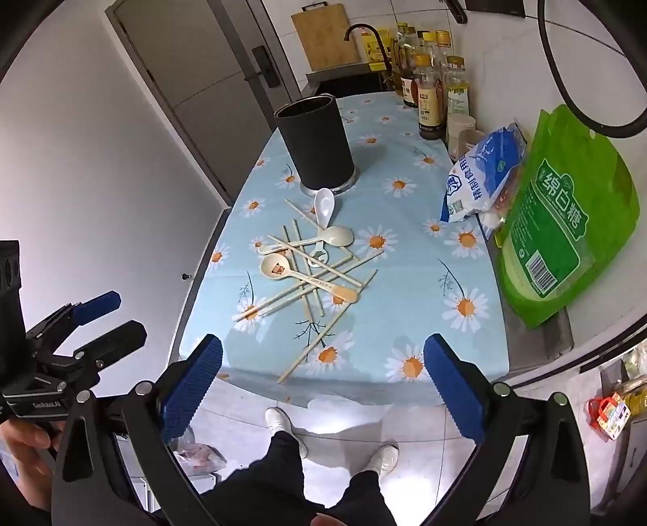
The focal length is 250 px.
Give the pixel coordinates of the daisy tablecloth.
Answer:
[404,259]

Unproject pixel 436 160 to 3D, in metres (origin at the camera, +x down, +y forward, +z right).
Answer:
(-0.215, 0.422, 0.232)

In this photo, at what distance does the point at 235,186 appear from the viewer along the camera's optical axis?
1.846m

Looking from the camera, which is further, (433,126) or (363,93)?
(363,93)

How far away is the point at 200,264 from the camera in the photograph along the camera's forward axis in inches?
69.23

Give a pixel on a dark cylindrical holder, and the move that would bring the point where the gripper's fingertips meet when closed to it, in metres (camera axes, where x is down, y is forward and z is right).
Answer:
[318,146], offset (-0.234, 0.238, -0.005)

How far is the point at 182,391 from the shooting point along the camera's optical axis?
0.232ft

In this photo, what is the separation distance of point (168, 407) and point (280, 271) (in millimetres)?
319

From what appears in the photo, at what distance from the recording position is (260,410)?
3.646ft

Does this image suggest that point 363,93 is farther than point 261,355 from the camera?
Yes

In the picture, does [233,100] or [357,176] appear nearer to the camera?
[357,176]

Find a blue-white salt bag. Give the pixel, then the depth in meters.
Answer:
(481, 178), 0.288 meters

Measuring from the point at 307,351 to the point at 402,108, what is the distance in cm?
69.6

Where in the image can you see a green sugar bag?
[566, 227]

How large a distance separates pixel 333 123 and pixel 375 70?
97.3 centimetres

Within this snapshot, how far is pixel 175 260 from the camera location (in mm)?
1525

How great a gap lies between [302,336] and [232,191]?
188.2 centimetres

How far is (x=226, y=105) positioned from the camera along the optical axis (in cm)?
124.3

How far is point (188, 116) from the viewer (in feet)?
4.206

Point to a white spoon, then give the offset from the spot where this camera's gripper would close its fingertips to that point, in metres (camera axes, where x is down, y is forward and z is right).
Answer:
(326,204), offset (-0.145, 0.283, 0.009)

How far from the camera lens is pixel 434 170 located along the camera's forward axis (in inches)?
16.03

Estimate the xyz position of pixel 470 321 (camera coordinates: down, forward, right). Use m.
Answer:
(0.063, 0.253, 0.178)
